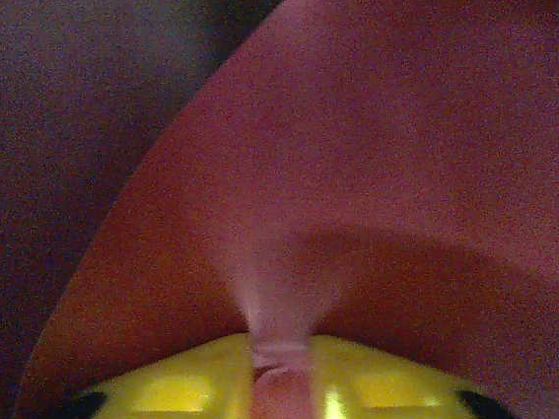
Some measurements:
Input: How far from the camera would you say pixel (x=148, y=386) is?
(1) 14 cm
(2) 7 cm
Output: 2
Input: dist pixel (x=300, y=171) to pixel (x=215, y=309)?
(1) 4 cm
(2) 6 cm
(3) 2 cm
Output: 1
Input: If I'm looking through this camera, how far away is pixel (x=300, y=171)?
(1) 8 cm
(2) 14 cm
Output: 1
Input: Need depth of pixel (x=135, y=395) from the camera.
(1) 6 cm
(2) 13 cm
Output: 1
